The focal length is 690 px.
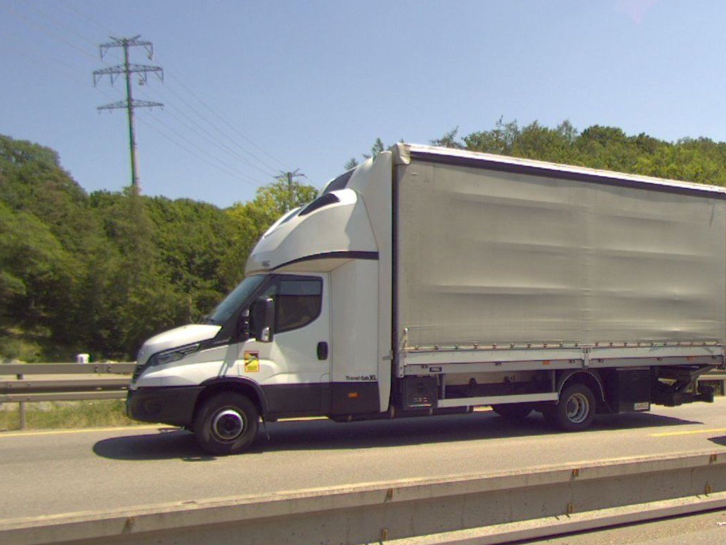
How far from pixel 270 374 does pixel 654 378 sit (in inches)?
243

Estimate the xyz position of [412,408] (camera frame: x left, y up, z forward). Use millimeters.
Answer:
(-676, -1759, 9297)

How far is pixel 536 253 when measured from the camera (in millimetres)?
9754

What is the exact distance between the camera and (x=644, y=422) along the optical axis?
10.2 meters

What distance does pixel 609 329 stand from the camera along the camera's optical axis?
400 inches

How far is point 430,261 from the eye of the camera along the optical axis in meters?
9.33

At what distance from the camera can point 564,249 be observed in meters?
9.91

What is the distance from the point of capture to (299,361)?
8.82 meters

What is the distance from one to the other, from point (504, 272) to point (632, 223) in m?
2.49

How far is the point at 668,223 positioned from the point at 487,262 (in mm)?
3496

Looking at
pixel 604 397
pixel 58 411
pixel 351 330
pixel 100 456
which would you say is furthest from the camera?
pixel 58 411

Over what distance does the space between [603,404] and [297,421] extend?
484 cm

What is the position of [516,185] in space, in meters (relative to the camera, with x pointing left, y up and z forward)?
(-2.17, 1.20, 9.68)

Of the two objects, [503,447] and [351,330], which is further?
[351,330]

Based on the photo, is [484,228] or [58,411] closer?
[484,228]

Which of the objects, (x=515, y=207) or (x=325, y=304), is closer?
(x=325, y=304)

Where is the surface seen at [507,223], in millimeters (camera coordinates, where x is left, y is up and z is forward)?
(-2018, 677, 9582)

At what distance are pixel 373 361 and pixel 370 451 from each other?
1.30 metres

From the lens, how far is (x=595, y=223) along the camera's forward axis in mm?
10132

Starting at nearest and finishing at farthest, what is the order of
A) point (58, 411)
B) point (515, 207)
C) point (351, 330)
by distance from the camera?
point (351, 330), point (515, 207), point (58, 411)

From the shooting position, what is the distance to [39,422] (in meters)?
12.0

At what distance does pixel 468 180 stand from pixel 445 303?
1.63 m

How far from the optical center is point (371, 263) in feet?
30.3
